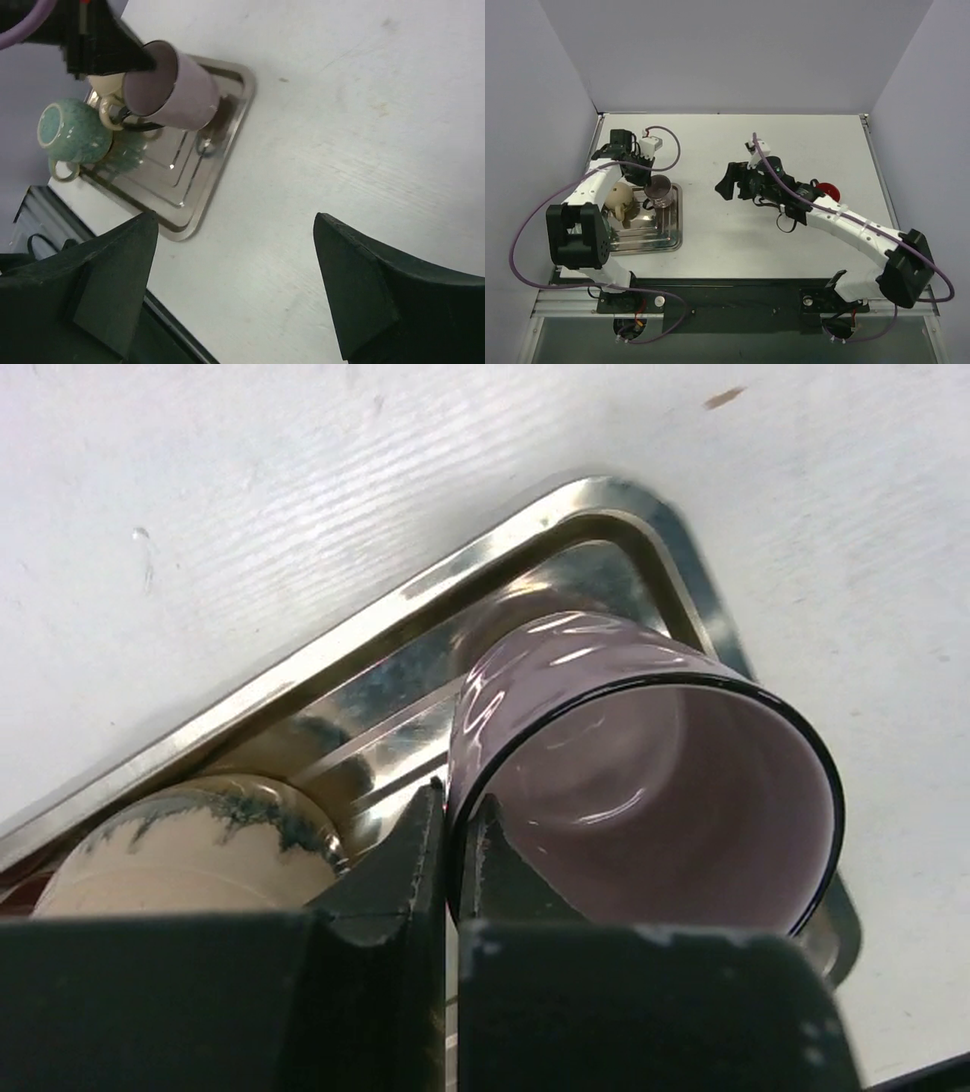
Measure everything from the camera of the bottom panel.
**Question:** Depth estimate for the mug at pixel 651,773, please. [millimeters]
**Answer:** 201 mm

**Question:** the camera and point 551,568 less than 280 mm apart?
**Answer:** yep

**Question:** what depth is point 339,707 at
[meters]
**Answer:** 0.227 m

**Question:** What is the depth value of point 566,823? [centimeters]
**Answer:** 20.7 cm

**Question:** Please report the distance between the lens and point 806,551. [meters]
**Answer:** 0.218 m

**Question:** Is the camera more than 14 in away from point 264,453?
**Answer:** nope

